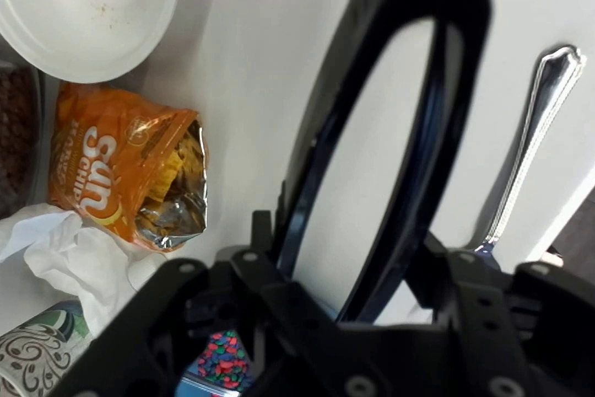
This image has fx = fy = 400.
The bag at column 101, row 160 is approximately 123 mm in width.
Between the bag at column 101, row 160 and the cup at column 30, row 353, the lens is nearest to the bag.
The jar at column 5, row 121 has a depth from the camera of 282 mm.
